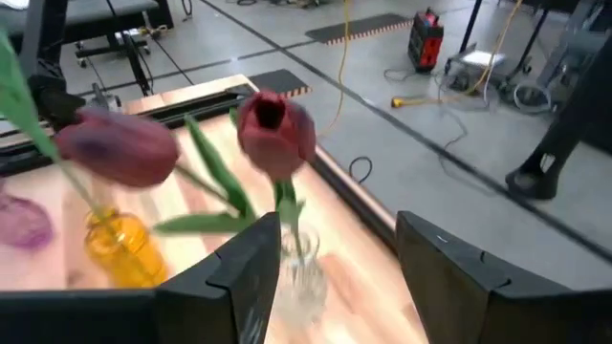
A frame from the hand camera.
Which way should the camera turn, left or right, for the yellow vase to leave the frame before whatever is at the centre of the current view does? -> right
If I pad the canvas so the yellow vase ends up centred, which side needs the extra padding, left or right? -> left
